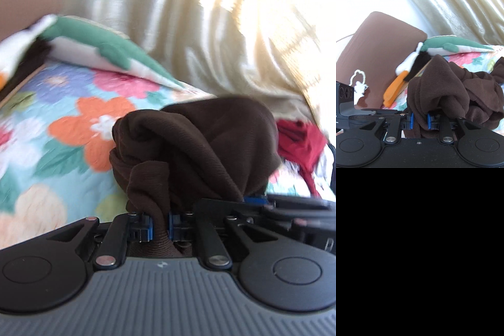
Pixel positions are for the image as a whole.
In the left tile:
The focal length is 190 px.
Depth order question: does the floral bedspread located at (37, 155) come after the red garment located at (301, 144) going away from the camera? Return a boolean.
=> False
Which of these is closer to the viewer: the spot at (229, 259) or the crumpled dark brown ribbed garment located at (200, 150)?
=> Pretty sure it's the spot at (229, 259).
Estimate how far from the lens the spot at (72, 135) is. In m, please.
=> I'd say 0.261m.
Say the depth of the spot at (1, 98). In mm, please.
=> 210mm, roughly.
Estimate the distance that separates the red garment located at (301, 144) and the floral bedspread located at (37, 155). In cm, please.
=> 59.9cm or so.
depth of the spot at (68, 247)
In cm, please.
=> It's about 6.3cm away.
